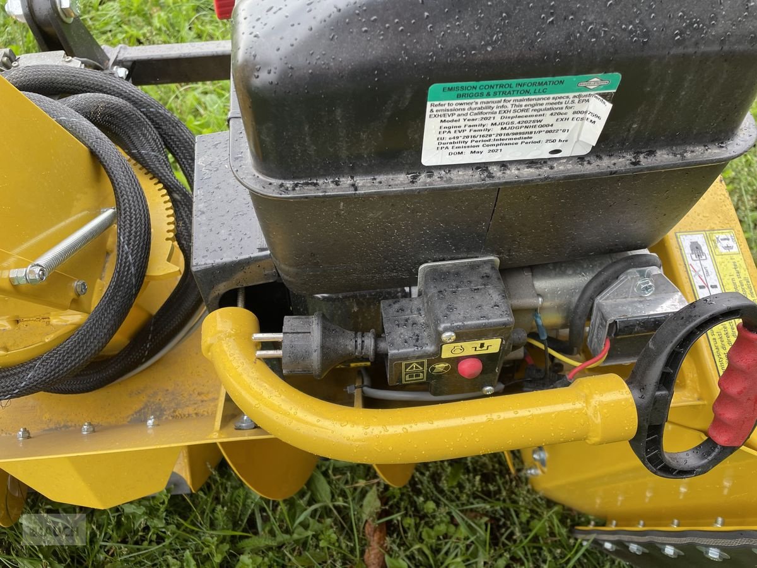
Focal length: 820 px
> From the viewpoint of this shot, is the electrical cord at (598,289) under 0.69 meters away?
yes
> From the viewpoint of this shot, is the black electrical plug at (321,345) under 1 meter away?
yes
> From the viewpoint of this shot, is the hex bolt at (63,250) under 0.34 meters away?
no
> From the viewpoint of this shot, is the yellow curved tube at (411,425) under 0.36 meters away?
no
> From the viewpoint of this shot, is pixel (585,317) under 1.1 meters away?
yes
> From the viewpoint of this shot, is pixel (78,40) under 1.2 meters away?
yes
